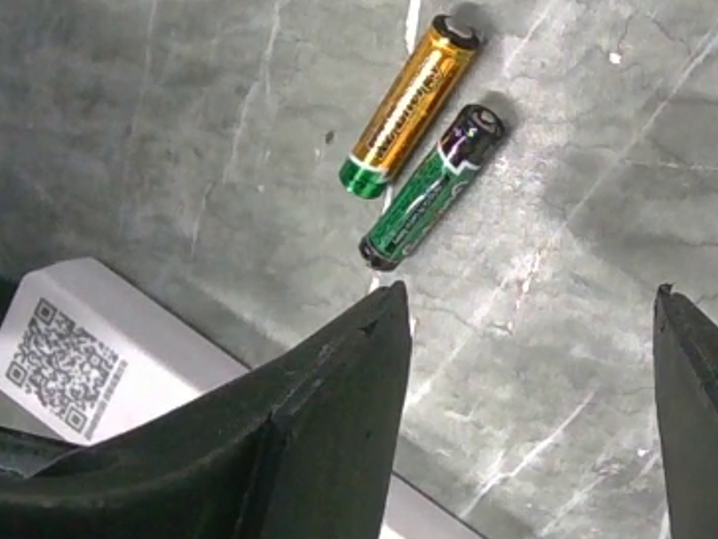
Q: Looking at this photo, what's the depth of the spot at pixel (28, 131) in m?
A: approximately 0.247 m
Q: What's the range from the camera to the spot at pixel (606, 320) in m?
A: approximately 0.176 m
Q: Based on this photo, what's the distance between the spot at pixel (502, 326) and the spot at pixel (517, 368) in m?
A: approximately 0.010 m
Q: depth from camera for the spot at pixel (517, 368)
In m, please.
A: approximately 0.192 m
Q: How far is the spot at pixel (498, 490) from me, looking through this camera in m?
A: approximately 0.209 m
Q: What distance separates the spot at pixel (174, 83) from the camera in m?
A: approximately 0.214 m
